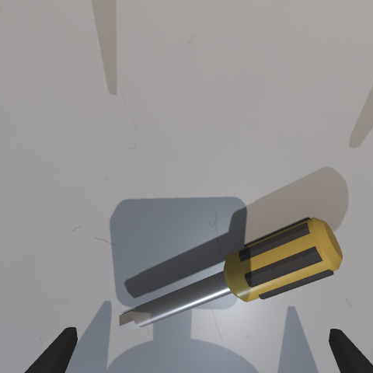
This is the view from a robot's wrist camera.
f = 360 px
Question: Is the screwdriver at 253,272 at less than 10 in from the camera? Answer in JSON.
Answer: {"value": true}

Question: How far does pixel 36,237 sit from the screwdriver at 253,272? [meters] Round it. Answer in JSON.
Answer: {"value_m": 0.11}

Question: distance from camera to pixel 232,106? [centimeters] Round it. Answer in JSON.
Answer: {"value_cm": 13}

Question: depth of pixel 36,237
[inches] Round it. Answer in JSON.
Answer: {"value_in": 7}

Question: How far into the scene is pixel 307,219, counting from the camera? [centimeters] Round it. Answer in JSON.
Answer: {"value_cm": 14}

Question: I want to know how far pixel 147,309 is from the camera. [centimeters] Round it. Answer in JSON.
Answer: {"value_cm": 16}

